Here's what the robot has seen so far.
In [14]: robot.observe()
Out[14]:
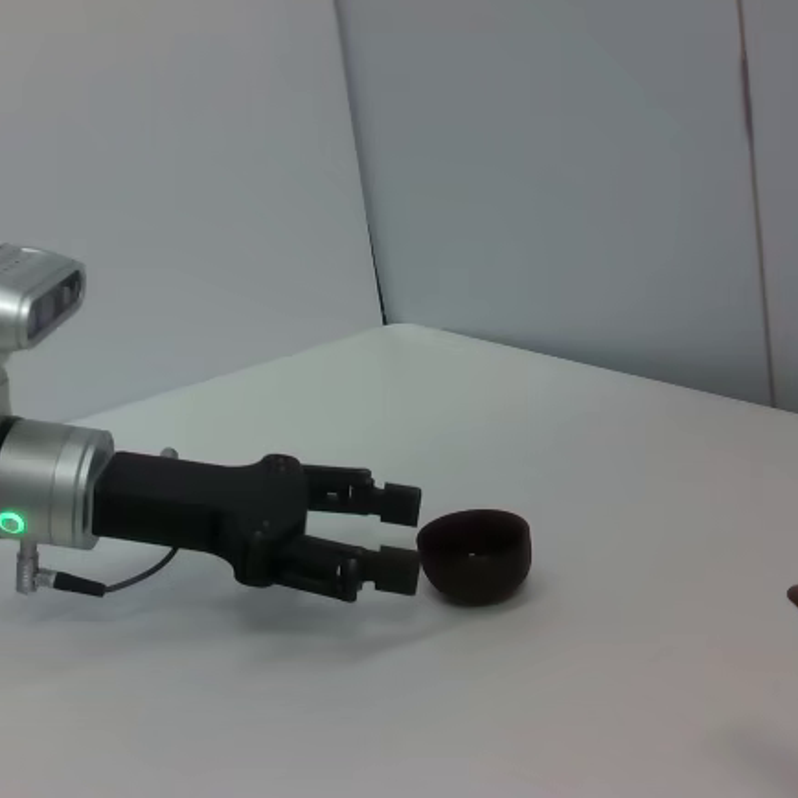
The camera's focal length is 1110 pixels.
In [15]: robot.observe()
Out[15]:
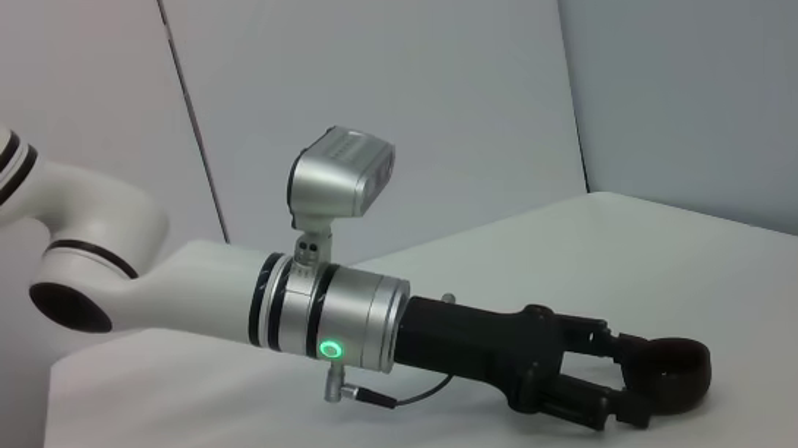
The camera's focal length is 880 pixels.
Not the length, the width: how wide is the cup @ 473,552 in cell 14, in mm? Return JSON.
{"result_mm": 48}

